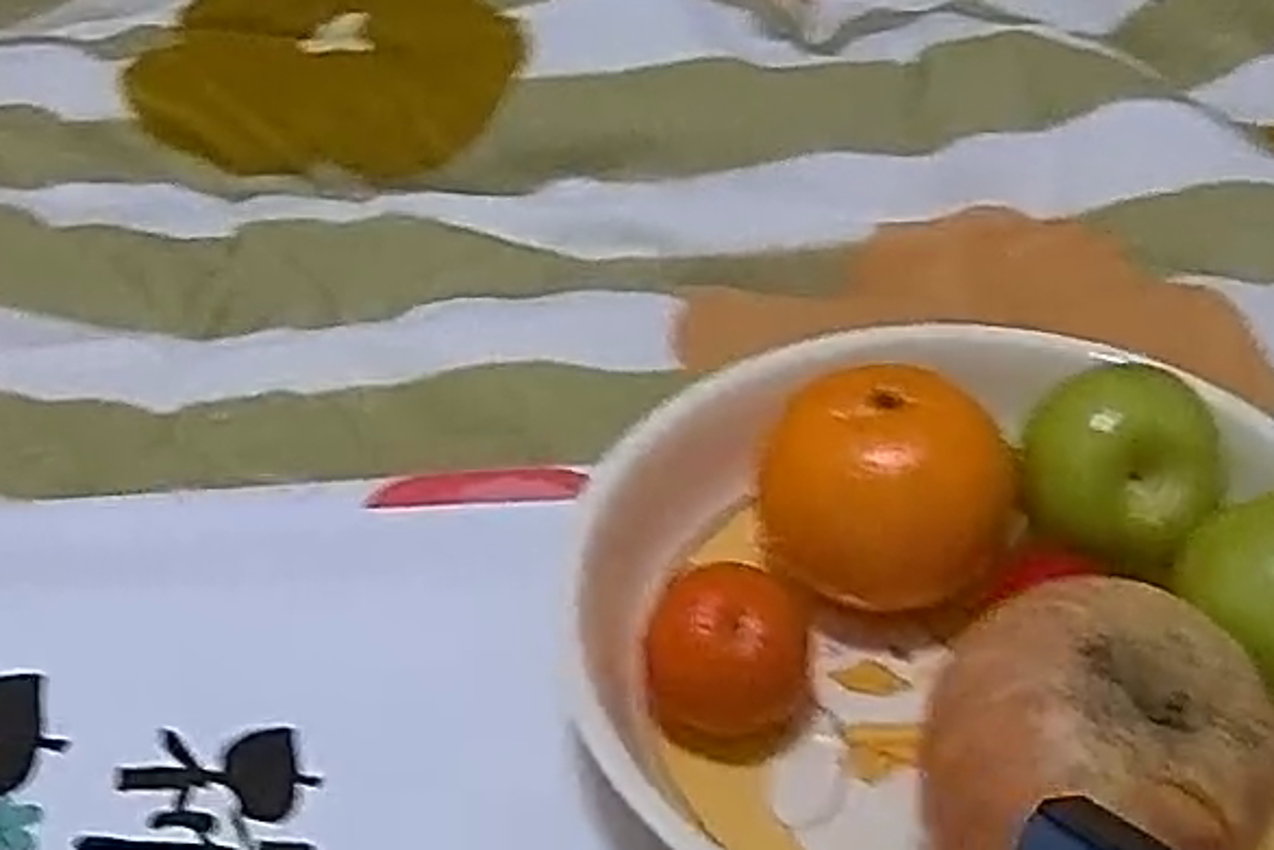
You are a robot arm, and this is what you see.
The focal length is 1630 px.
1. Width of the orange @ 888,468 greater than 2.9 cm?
Yep
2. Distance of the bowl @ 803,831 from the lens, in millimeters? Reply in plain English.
From the viewpoint of this photo, the bowl @ 803,831 is 331 mm away.
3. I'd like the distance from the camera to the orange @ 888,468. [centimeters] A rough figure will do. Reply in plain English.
The distance from the camera to the orange @ 888,468 is 36 cm.
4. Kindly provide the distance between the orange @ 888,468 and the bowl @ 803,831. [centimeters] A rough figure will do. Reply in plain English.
From the orange @ 888,468 to the bowl @ 803,831 it is 8 cm.
